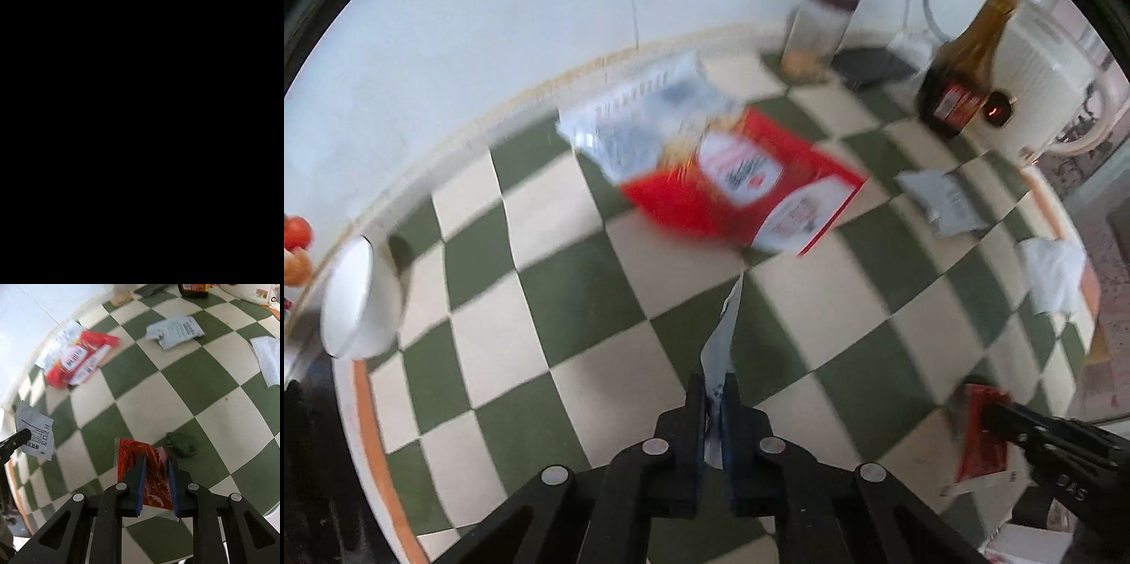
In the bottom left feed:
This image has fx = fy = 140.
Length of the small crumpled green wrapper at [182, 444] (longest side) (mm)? I'd guess 40mm.
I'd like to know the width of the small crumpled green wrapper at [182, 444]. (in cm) My estimate is 2.8cm.
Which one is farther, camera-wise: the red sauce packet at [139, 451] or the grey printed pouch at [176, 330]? The grey printed pouch, by depth.
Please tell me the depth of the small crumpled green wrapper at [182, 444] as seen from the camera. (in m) Roughly 0.165m from the viewpoint.
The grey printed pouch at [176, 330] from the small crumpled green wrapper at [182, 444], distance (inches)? ~7.2in
